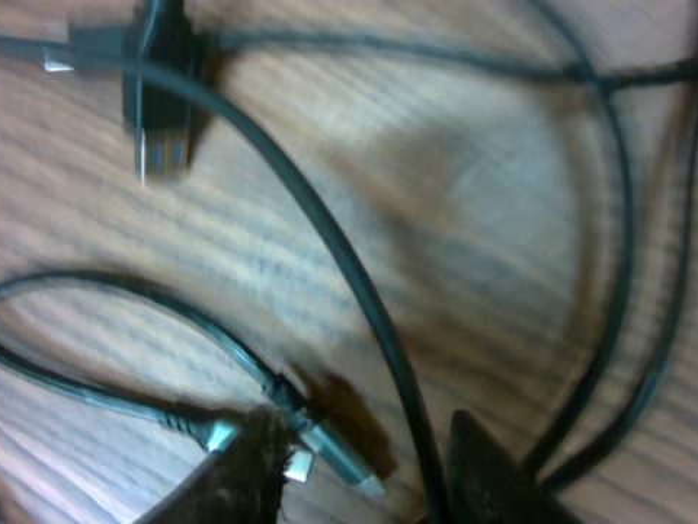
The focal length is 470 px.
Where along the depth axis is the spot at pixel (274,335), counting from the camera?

129 millimeters

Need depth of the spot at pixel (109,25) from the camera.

122 millimeters

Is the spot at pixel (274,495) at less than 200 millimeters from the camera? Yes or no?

yes

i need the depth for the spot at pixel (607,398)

120 millimeters

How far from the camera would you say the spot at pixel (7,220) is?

135 millimeters

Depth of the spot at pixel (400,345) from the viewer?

123 millimeters

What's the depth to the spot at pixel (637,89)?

111 millimeters

